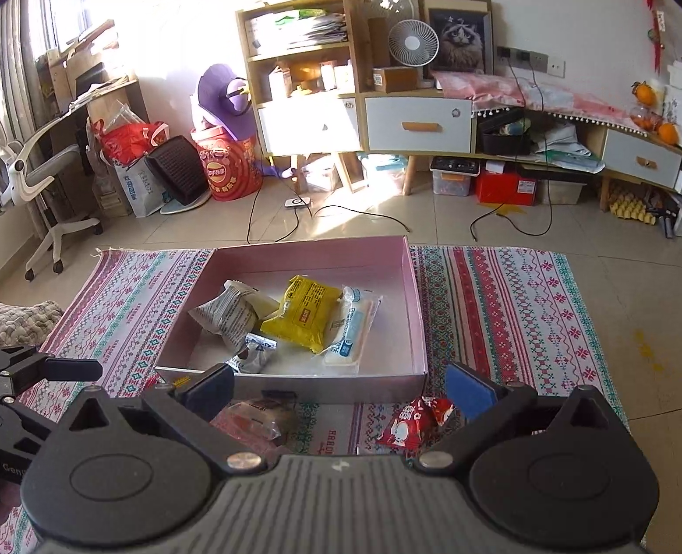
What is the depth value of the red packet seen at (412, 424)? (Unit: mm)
About 225 millimeters.
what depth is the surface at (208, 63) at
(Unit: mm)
About 1193 millimeters.
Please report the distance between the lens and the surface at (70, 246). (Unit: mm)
About 1371 millimeters.
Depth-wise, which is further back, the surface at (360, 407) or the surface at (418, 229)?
The surface at (418, 229).
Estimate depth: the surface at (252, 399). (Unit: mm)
About 277 millimeters.
